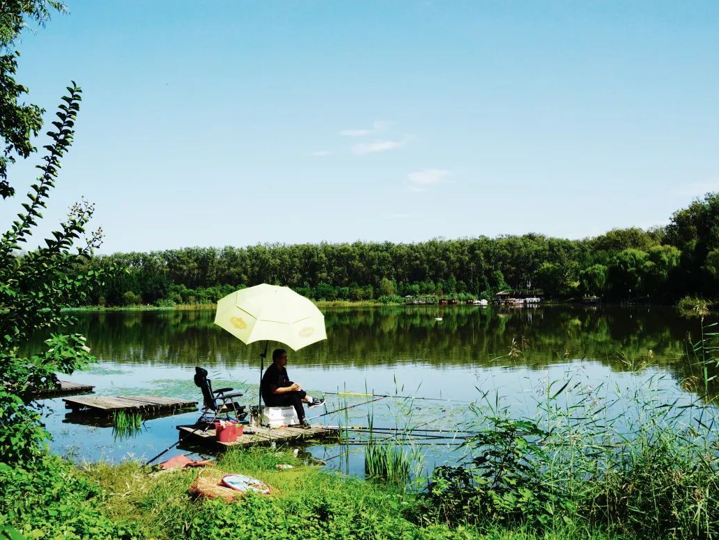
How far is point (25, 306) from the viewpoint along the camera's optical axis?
3588mm

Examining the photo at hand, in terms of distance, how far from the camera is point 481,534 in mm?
4681

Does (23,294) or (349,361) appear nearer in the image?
(23,294)

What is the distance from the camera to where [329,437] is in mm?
9215

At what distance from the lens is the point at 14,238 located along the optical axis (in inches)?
149

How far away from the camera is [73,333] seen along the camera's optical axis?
375cm

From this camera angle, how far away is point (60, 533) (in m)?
3.66

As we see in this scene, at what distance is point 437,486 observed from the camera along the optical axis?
17.4 feet

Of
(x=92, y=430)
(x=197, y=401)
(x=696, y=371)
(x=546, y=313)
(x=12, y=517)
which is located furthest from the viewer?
(x=546, y=313)

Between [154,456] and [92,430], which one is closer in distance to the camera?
[154,456]

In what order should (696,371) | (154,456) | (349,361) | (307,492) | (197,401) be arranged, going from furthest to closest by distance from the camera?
(349,361) > (696,371) > (197,401) > (154,456) > (307,492)

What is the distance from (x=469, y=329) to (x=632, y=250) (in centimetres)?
4307

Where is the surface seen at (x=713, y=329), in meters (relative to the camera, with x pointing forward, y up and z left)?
(28.66, -2.74, -16.42)

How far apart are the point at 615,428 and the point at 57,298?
5.74 metres

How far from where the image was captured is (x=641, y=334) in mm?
27452

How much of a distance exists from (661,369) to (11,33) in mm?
16690

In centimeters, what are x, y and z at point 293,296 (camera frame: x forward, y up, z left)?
(951, -41, 102)

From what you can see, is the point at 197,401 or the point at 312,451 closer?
the point at 312,451

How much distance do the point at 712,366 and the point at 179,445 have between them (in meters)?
13.4

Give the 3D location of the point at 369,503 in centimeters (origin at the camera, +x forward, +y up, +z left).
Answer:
(558, -212, -9)

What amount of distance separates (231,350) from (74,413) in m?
12.1

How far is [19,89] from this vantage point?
10965mm

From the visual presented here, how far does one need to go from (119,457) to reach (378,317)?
45586mm
